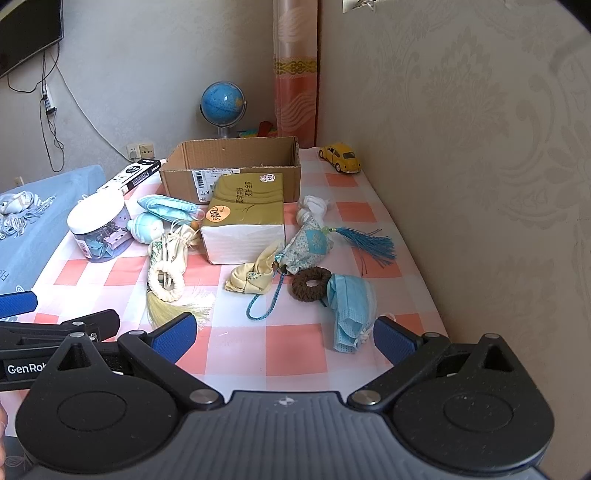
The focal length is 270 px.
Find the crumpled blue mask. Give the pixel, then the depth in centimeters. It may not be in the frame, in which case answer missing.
<349, 307>, 23.7 centimetres

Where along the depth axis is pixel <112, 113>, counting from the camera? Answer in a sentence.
Measured from the camera, pixel <112, 113> is 114.4 centimetres away.

